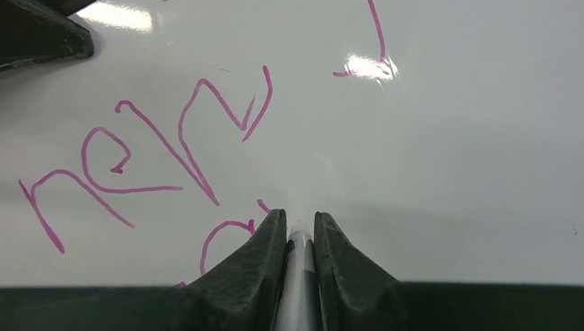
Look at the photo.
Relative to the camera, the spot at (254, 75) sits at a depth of 8 inches.
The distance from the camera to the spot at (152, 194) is 8 inches.
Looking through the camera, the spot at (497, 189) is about 8 inches away.
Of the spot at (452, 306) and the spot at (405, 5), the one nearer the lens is the spot at (452, 306).
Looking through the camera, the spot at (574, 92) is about 8 inches away.
